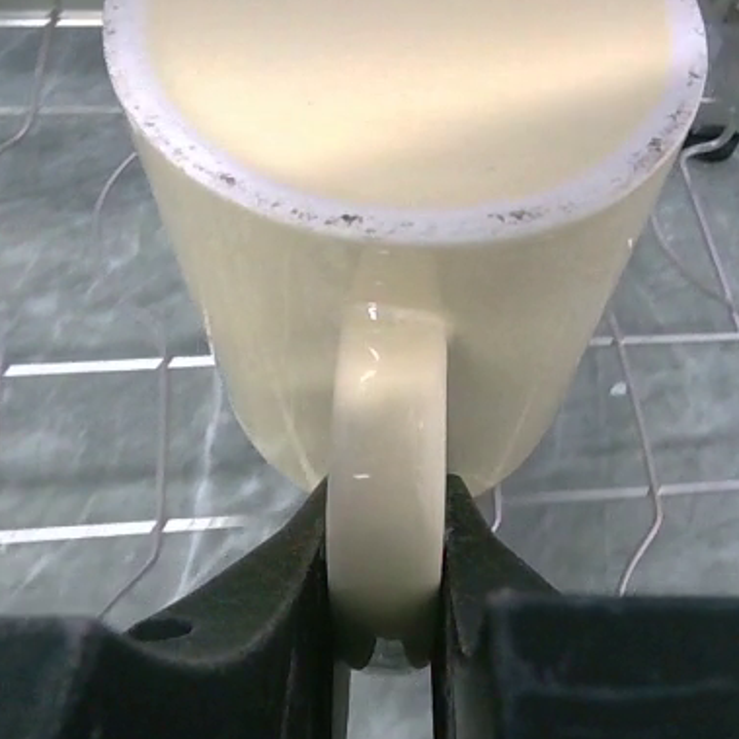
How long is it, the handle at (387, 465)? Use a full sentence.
End to end, the handle at (387, 465) spans about 0.042 m.

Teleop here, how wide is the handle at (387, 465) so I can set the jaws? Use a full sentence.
The physical width of the handle at (387, 465) comes out to 0.014 m.

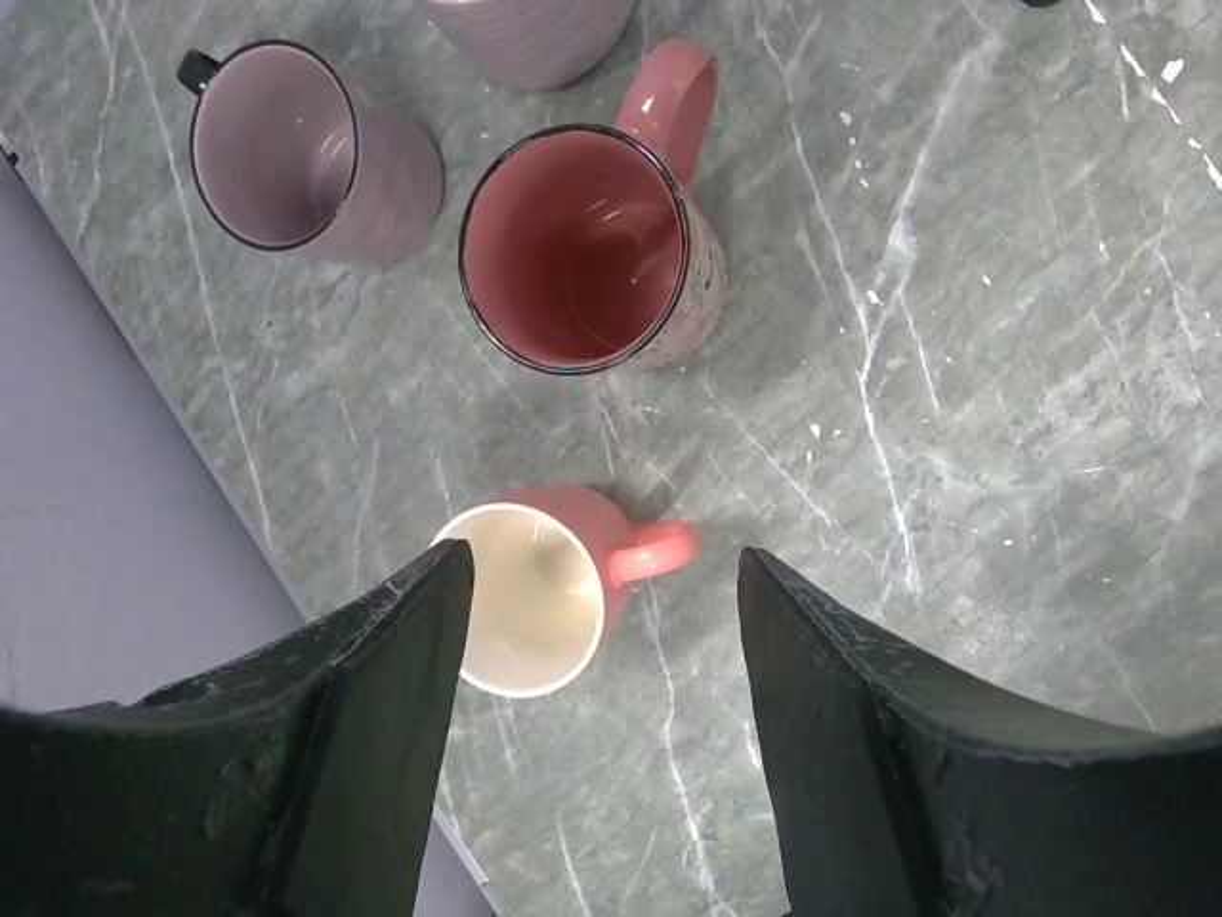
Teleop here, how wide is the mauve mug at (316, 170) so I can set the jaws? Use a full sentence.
The physical width of the mauve mug at (316, 170) comes out to 0.113 m.

